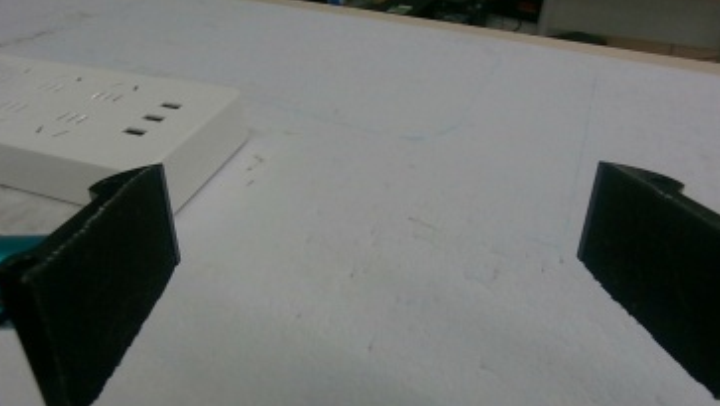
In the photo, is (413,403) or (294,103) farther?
(294,103)

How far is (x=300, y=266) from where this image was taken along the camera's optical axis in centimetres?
17.9

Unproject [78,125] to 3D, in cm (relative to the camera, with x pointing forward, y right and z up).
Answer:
(20.7, -14.0, 3.8)

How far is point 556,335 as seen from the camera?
15.5cm

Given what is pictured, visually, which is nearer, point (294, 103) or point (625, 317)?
point (625, 317)

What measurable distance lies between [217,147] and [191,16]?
0.297 meters

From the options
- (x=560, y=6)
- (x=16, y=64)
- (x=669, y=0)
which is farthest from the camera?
(x=560, y=6)

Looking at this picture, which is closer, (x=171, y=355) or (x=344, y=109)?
(x=171, y=355)

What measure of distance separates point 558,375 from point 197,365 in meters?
0.120

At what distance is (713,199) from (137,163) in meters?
0.271

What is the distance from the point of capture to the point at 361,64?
345 mm

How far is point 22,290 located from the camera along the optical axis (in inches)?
2.04

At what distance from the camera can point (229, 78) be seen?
0.324m

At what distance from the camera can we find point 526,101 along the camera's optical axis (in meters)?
0.296

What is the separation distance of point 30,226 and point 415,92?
0.240 m

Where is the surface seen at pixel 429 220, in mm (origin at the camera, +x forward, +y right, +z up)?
(202, 32, -8)

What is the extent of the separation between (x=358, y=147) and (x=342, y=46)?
0.544 feet

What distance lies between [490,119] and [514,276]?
13.1 cm

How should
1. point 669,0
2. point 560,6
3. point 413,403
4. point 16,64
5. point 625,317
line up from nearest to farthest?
point 413,403 → point 625,317 → point 16,64 → point 669,0 → point 560,6

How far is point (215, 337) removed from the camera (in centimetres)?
15.2

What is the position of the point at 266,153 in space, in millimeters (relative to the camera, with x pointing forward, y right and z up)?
(244, -53, 28)

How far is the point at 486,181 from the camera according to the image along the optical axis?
0.226 meters

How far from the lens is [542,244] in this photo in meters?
0.191
